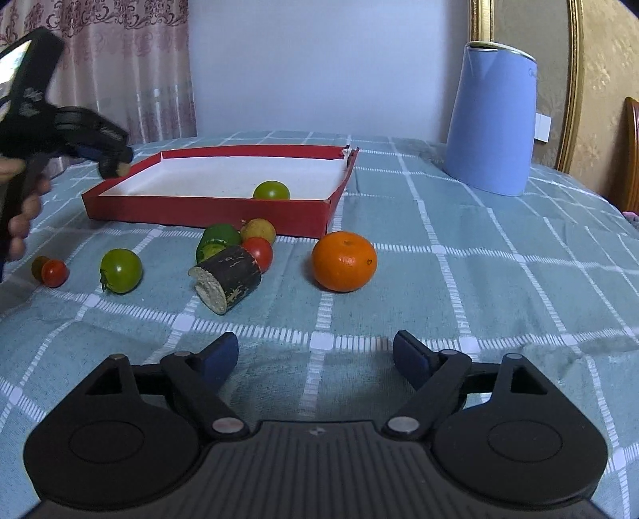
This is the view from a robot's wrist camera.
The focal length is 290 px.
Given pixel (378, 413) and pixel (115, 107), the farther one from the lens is pixel (115, 107).
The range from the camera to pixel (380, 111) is 96.2 centimetres.
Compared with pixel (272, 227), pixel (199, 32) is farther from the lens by 74.7 centimetres.
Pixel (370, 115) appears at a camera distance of 98.5 centimetres.
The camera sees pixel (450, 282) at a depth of 20.5 centimetres.
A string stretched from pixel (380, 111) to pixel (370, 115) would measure 4.0 centimetres.
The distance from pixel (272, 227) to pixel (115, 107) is 113.7 centimetres.
